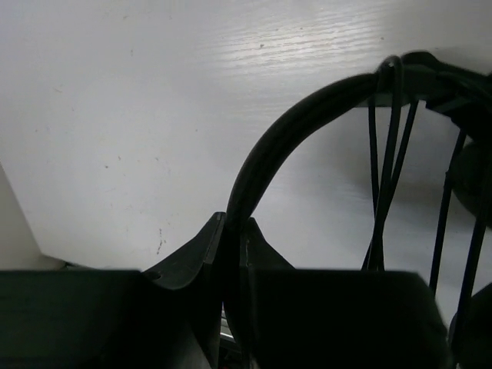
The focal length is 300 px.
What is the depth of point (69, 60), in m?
0.294
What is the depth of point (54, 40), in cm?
29.1
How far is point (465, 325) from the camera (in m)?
0.152
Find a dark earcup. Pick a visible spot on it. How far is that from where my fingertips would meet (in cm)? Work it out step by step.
Where the fingertips would meet: pixel (233, 221), depth: about 14.9 cm
Dark earcup: pixel (469, 165), depth: about 13.3 cm
Ahead = object depth - fingertip depth = 13.3 - 14.9 = -1.6 cm
Right of the fingertips: about 10.5 cm
Down from the fingertips: about -2.6 cm
Straight-line distance = sqrt(ahead^2 + right^2 + down^2) = sqrt((-1.6)^2 + 10.5^2 + (-2.6)^2) = 10.9 cm
